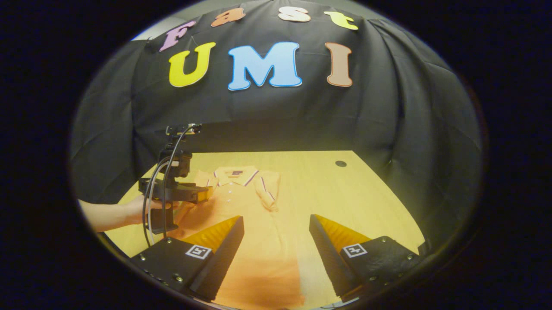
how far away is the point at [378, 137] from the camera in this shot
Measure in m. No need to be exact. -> That's 0.63m.
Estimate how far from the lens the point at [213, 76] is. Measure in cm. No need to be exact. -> 53cm from the camera.
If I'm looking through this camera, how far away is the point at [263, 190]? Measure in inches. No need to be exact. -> I'd say 16in.
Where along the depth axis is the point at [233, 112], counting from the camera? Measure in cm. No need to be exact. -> Around 62cm.
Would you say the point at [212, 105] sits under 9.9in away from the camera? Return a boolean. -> False
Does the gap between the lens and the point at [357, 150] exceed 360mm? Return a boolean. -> True
